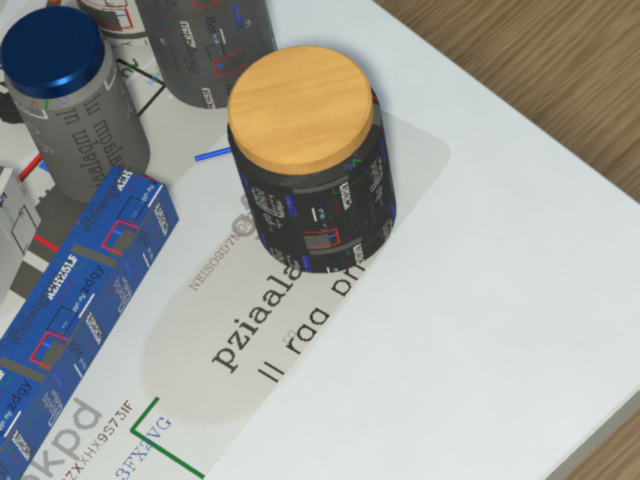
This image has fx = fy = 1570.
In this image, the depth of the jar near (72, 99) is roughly 36.1 inches.
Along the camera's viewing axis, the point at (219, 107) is 40.5 inches out.
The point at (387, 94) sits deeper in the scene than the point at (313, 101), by 5.9 inches.
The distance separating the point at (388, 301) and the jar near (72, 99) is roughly 8.8 inches.
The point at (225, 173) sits 39.8 inches from the camera.
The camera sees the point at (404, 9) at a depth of 85.4 inches.
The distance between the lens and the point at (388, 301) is 37.2 inches.
